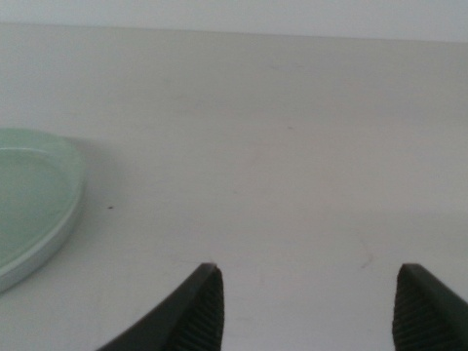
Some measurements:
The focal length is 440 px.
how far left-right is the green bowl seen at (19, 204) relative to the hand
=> left by 22.0 cm
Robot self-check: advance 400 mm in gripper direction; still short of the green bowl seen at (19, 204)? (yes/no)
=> no
